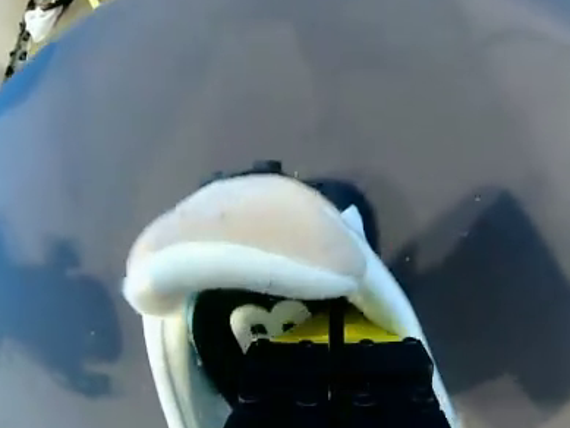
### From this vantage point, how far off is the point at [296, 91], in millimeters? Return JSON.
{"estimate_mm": 178}

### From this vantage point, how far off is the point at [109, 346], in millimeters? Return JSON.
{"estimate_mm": 193}

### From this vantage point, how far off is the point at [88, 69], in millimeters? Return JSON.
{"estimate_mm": 221}

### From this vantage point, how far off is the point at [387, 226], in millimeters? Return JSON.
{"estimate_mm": 162}

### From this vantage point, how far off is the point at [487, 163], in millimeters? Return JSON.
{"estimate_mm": 152}

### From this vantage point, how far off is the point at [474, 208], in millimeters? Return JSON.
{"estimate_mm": 152}

